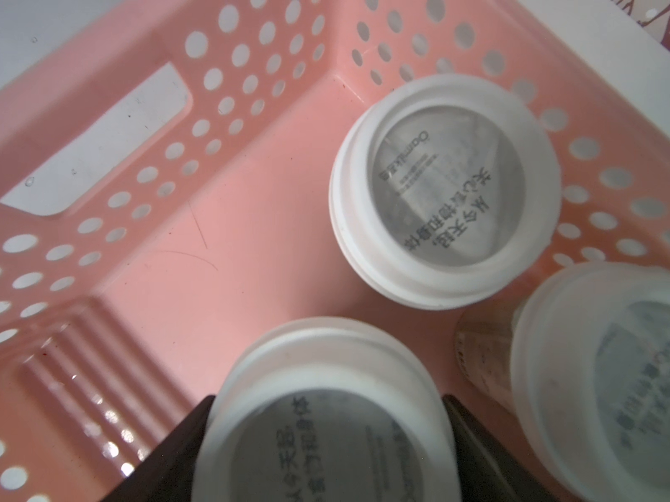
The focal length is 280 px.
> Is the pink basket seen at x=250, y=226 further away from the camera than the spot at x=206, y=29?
yep
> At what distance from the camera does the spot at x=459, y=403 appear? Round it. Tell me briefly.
About 3 inches from the camera.
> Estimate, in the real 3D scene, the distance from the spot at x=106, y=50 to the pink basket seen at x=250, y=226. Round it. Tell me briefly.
I'd say 3 inches.
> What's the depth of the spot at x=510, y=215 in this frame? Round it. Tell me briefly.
4 inches, roughly.
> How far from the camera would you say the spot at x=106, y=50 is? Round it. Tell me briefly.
Depth: 3 inches.
